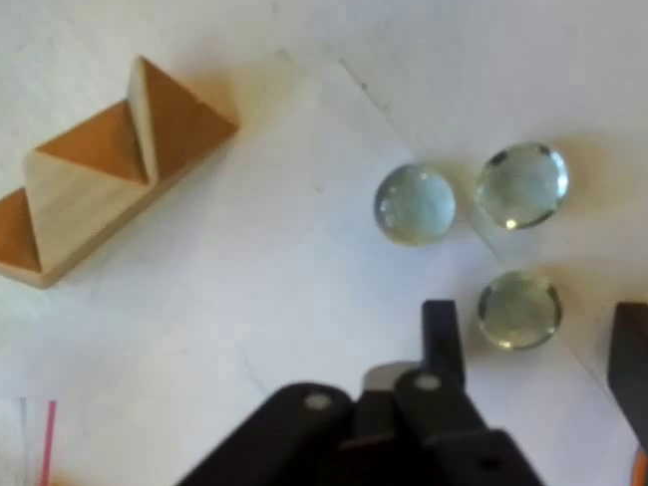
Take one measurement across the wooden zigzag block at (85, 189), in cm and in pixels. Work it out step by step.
Real size ≈ 2.1 cm
Endpoints: (46, 144), (119, 227)
Size in the image = √((119 - 46)² + (227 - 144)²) = 111 px
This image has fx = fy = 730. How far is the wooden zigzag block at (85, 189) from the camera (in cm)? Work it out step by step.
Distance = focal length × real size / size in the image = 730 × 2.1 / 111 = 13.8 cm
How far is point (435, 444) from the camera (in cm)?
10.1
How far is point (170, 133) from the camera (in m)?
0.146
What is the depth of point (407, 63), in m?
0.156
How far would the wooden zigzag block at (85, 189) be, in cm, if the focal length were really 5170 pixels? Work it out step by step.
Distance = focal length × real size / size in the image = 5170 × 2.1 / 111 = 97.8 cm
